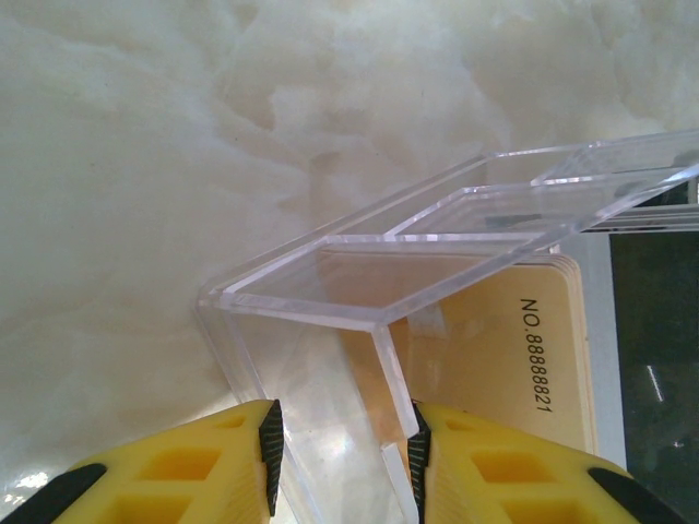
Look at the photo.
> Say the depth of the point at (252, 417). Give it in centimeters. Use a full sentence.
The point at (252, 417) appears at a camera distance of 8 cm.
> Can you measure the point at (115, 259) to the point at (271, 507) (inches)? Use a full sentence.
In the real scene, the point at (115, 259) and the point at (271, 507) are separated by 2 in, point to point.
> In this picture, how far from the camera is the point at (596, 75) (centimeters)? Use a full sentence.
The camera is separated from the point at (596, 75) by 15 cm.
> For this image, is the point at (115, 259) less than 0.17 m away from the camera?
yes
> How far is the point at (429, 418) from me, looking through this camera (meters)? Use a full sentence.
The depth of the point at (429, 418) is 0.08 m.
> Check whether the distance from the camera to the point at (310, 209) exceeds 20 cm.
no
